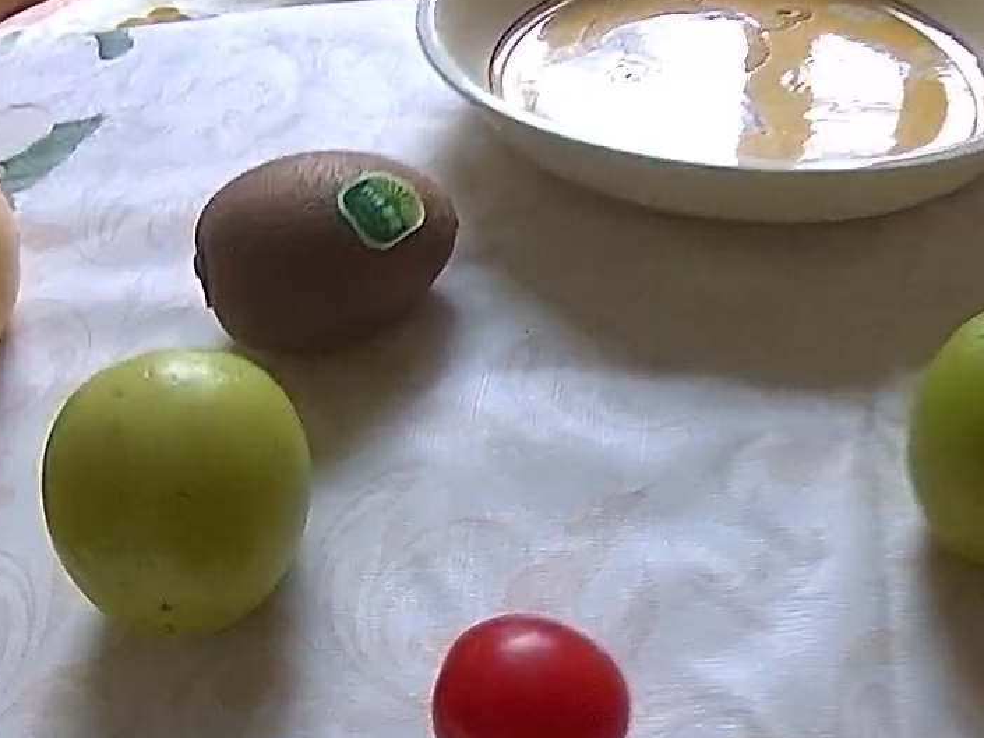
Looking at the kiwi seen at x=328, y=253 and the red tomato seen at x=533, y=701, what sits nearer the lens is the red tomato.
Looking at the floral cloth seen at x=702, y=547 and the empty cream bowl seen at x=747, y=55, what sits nearer the lens is the floral cloth.
The width of the kiwi seen at x=328, y=253 is 0.062 metres.
Measured point to point, the kiwi seen at x=328, y=253 and the floral cloth seen at x=702, y=547 are 0.104 metres apart.
